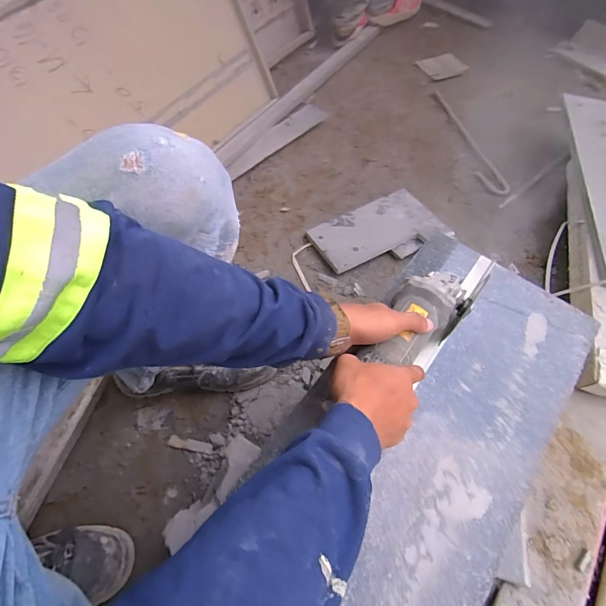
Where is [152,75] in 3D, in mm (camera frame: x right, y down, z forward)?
(-330, -501, 819)

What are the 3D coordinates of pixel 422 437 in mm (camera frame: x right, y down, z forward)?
(146, 163, 454)

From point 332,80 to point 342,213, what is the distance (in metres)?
0.566

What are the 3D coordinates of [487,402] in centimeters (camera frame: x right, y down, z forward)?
(23.5, 12.7, 47.4)

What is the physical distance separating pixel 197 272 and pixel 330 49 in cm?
131.4

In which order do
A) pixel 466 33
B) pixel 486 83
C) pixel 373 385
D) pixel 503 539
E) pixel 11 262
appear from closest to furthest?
1. pixel 11 262
2. pixel 373 385
3. pixel 503 539
4. pixel 486 83
5. pixel 466 33

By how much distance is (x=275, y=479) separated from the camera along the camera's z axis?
0.258 meters

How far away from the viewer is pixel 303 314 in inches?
13.46

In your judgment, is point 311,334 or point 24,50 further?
point 24,50

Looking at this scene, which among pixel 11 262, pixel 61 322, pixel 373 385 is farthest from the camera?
pixel 373 385

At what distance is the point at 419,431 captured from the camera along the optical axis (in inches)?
18.00

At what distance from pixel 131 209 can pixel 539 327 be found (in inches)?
21.23

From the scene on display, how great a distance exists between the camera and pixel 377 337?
1.317 ft

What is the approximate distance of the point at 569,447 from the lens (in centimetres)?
62.7

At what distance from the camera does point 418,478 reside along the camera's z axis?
431mm

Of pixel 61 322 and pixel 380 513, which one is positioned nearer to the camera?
pixel 61 322

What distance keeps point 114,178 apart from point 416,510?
438mm

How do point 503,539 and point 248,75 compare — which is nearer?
point 503,539

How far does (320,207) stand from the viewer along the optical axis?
94.8cm

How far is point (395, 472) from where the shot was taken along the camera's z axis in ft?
1.425

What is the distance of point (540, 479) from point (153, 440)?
2.127 feet

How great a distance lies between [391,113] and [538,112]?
431 mm

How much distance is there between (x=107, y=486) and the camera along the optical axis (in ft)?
2.026
